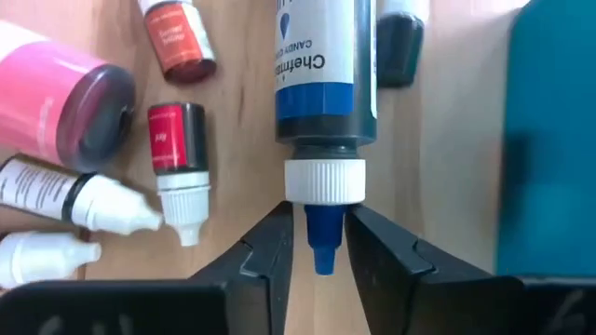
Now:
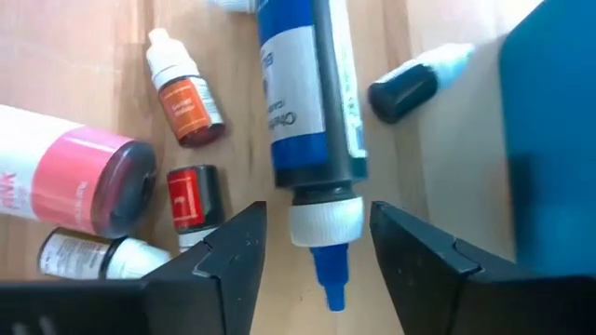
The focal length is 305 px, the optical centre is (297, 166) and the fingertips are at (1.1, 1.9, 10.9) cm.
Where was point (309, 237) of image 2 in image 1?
[307, 194]
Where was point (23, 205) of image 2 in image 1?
out of view
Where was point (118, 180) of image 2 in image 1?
[90, 105]
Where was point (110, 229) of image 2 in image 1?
[78, 160]
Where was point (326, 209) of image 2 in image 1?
[329, 167]
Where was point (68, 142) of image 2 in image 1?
[30, 55]
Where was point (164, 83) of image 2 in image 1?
[151, 5]
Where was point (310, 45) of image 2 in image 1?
out of view
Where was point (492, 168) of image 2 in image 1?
[487, 144]
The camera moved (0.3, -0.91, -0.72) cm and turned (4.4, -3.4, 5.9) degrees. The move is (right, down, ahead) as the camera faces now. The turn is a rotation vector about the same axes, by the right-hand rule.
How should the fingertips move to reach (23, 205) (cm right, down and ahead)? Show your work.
Same point in image 1: out of view, so can't triangulate
Depth: about 9.2 cm
Right of the camera = (x - centre x) * depth / focal length = (23 - 297) * 9.2 / 305 = -8.3 cm
Down from the camera = (y - centre y) * depth / focal length = (205 - 166) * 9.2 / 305 = 1.2 cm
From the fingertips = (right, down, depth) - fingertips = (-8.3, 1.2, 9.2) - (1.1, 1.9, 10.9) = (-9.4, -0.7, -1.7) cm
Is that point where the fingertips would close? no
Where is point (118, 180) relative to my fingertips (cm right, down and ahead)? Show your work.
Same point in image 1: (90, 105)
Lens distortion: small
With the camera's turn undone = (90, 105) rotated by (-4.4, 3.4, -5.9) degrees = (114, 150)
Parallax in y = 150 - 180 = -30 px
Pixels from centre = 150 - 166 = -16 px
Depth = (focal length * move down - pixels from centre * move ahead) / parallax = (305 * (-0.91) - (-16) * (-0.72)) / (-30) = (-277.55 - 11.52) / (-30) = -289.07 / (-30) = 9.6 cm
Right of the camera = (x - centre x) * depth / focal length = (118 - 297) * 9.6 / 305 = -5.6 cm
Down from the camera = (y - centre y) * depth / focal length = (180 - 166) * 9.6 / 305 = 0.4 cm
From the fingertips = (right, down, depth) - fingertips = (-5.6, 0.4, 9.6) - (1.1, 1.9, 10.9) = (-6.7, -1.5, -1.3) cm
Is that point where the fingertips would close? no
